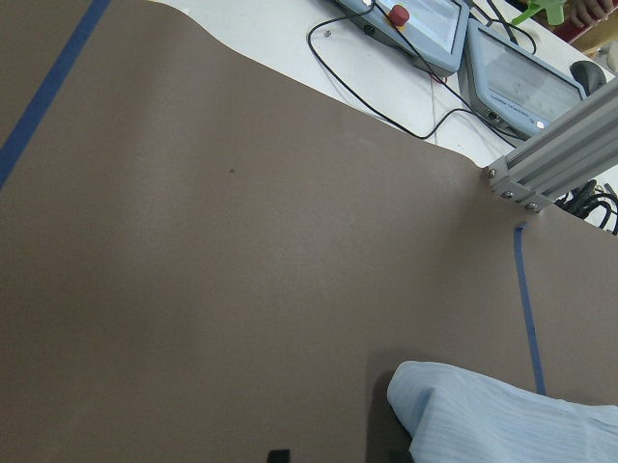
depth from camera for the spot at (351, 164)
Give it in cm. approximately 36.9 cm
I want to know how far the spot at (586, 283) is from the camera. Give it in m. approximately 0.454 m
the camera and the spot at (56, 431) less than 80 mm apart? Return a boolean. false
